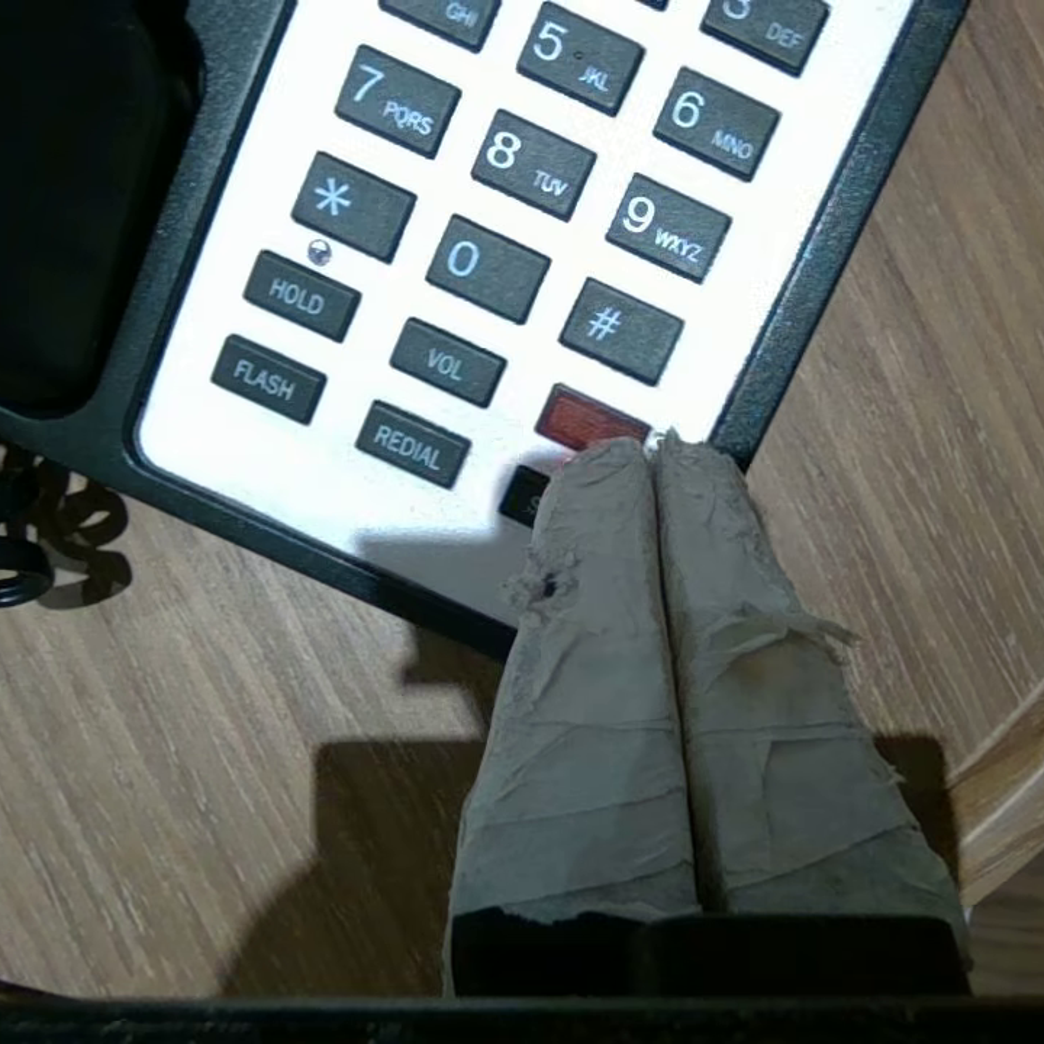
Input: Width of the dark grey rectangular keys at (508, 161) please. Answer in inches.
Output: 0.4
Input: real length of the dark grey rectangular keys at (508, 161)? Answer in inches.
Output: 0.6
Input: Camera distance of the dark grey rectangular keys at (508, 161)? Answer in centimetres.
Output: 12.7
